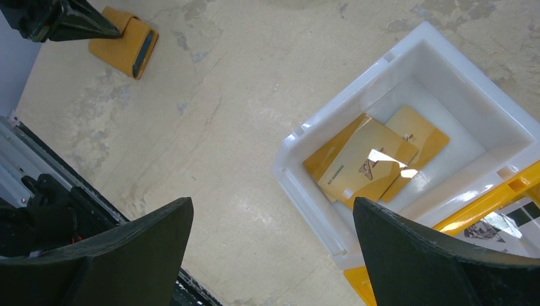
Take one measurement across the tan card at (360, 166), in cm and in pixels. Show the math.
Actual size ~ 8.6 cm
Opposite edges: (335, 196), (390, 131)
Apparent size = sqrt((390 - 335)**2 + (196 - 131)**2) = 85 px
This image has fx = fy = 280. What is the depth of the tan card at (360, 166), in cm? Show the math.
Depth = focal length * actual size / apparent size = 280 * 8.6 / 85 = 28.3 cm
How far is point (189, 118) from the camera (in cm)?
36.5
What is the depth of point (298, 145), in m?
0.238
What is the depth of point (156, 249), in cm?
10.2
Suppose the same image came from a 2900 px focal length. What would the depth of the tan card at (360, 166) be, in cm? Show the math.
Depth = focal length * actual size / apparent size = 2900 * 8.6 / 85 = 293.4 cm
